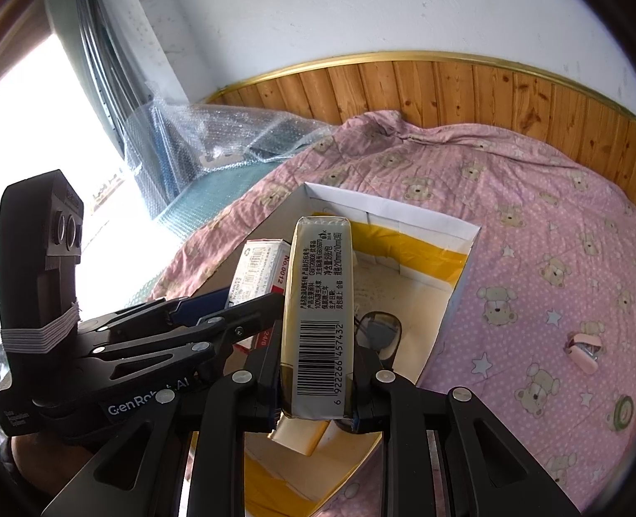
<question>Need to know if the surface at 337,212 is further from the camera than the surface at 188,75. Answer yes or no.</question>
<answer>no</answer>
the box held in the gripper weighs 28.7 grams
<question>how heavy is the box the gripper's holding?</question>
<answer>28.7 grams</answer>
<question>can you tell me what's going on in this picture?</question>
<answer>a black gripper is holding a small box with a barcode label above an open cardboard box on a bed with a pink teddy bear print cover.</answer>
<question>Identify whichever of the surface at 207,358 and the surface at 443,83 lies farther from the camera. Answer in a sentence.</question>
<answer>Given the surface at 207,358 and the surface at 443,83, the farther one from the lens is the surface at 443,83.</answer>
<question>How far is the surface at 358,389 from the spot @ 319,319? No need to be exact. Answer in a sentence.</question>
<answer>The direct distance between the surface at 358,389 and the spot @ 319,319 works out to 0.03 m.</answer>
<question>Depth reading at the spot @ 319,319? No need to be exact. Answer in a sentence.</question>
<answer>The distance from the camera to the spot @ 319,319 is 0.08 m.</answer>
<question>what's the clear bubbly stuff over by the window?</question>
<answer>bubble wrap</answer>
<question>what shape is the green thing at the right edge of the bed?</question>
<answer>a ring</answer>
